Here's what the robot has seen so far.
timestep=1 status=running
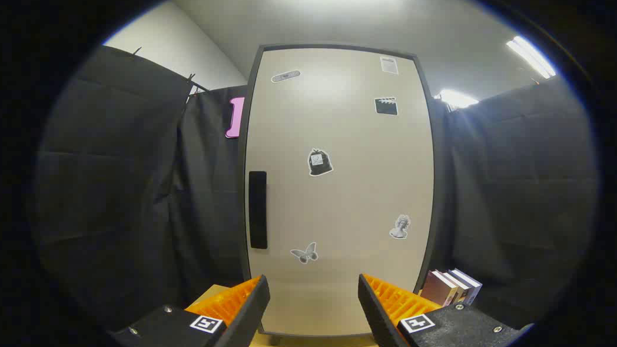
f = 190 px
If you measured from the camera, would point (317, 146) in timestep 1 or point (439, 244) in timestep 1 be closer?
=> Point (317, 146) in timestep 1.
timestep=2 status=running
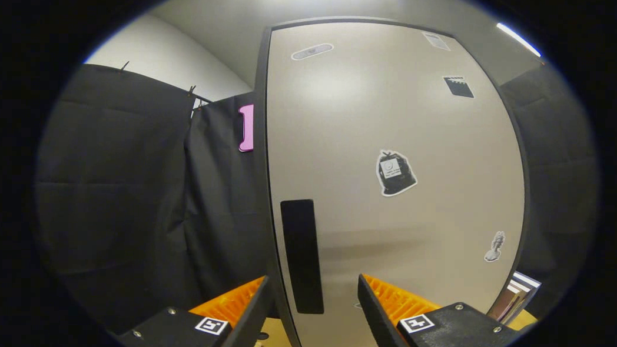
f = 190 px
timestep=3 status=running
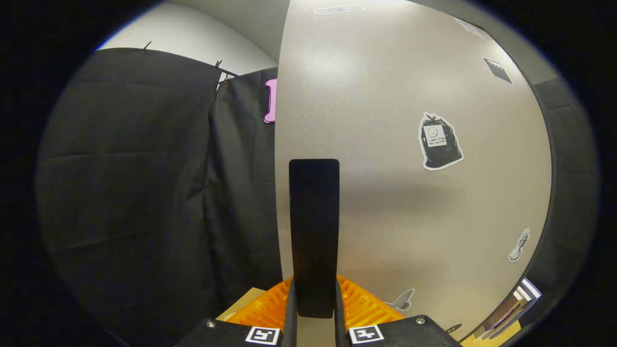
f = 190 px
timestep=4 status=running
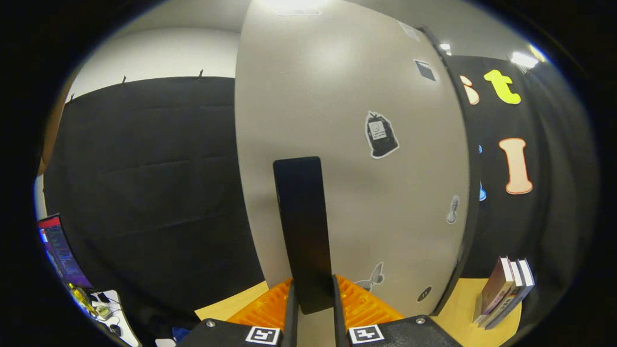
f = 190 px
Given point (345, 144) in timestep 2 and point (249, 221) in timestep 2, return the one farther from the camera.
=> Point (249, 221) in timestep 2.
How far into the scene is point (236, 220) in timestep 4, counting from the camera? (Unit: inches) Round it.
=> 42in.
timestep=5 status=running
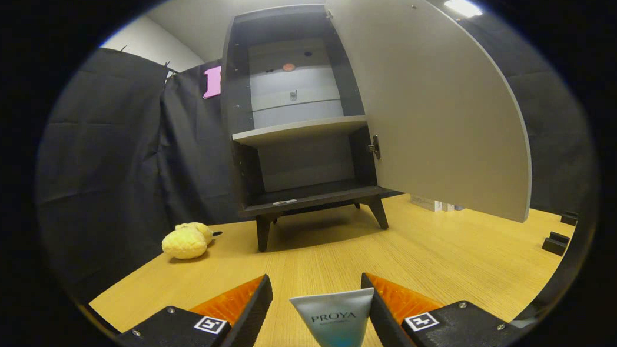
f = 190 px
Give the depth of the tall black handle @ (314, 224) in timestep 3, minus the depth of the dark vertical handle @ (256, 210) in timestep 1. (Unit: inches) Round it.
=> -8in.
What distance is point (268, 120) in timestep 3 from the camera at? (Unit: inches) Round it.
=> 43in.
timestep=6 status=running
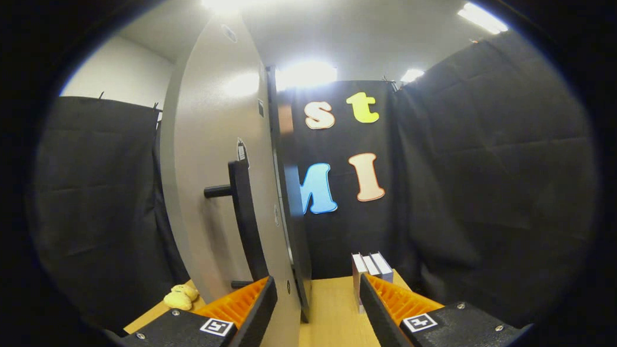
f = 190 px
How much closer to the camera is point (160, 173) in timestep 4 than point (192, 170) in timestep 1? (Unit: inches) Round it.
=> 11in.
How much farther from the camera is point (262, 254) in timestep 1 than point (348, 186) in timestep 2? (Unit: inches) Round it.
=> 5in.
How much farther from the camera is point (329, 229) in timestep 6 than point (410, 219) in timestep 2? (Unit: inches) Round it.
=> 33in.
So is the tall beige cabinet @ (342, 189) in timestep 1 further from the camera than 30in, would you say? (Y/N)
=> N.
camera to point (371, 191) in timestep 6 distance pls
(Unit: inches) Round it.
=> 40in.
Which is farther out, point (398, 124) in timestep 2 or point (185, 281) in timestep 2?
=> Point (185, 281) in timestep 2.
